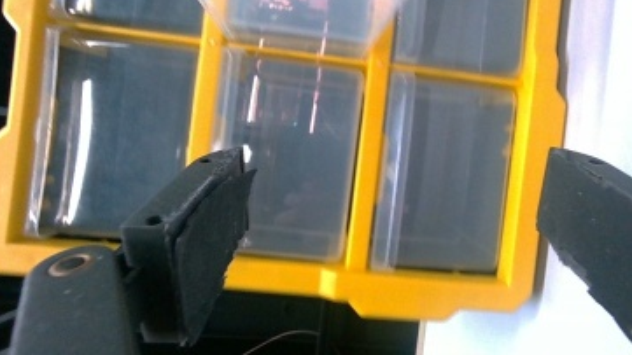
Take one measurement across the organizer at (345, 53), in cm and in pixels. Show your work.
Real size ≈ 30.6 cm
Opposite edges: (6, 126), (562, 126)
Size in the image = 562 − 6 = 556 px
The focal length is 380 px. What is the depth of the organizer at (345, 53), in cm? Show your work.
Depth = focal length × real size / size in the image = 380 × 30.6 / 556 = 20.9 cm
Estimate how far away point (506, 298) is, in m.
0.223
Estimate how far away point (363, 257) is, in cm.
21.8
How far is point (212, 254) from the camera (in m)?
0.080
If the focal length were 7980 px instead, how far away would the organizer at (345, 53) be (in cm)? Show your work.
Depth = focal length × real size / size in the image = 7980 × 30.6 / 556 = 439.2 cm
